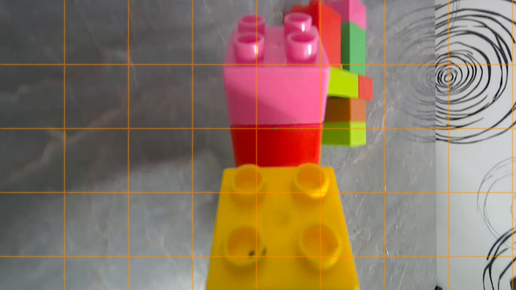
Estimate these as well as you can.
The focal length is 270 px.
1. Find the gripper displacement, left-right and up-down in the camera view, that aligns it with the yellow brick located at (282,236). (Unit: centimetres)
right by 0, up by 3
